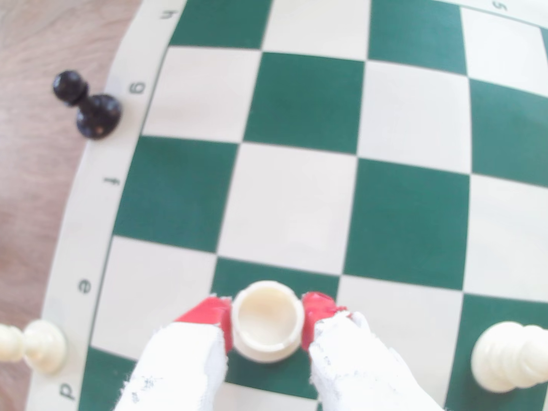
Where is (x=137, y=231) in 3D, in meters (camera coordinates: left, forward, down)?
(0.043, 0.145, 0.008)

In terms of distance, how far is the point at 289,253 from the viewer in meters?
0.14

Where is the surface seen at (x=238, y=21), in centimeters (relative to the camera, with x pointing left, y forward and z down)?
(1.3, 16.7, -7.1)

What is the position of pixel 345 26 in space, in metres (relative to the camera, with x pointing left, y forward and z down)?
(-0.027, 0.159, -0.066)

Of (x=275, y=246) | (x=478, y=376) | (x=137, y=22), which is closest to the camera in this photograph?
(x=478, y=376)

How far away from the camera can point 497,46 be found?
0.488 ft

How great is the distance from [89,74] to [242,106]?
6.9cm

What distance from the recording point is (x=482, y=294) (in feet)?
0.41

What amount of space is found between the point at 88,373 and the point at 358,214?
9.9 cm

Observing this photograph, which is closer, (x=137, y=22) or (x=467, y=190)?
(x=467, y=190)

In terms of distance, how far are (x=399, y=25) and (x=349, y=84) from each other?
34 millimetres

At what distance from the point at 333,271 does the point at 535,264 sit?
0.215 ft

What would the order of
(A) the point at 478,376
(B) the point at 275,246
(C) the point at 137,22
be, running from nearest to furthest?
(A) the point at 478,376, (B) the point at 275,246, (C) the point at 137,22

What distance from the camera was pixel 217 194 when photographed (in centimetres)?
14.5

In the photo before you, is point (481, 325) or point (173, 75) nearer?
point (481, 325)

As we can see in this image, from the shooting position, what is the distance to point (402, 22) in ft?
0.52

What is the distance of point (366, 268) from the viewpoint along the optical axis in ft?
0.43

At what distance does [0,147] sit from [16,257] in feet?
0.17

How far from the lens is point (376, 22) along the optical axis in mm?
158

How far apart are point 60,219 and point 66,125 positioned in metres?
0.04

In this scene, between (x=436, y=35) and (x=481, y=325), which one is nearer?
(x=481, y=325)

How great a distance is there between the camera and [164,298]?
0.449 ft

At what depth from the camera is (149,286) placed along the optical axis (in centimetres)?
13.9
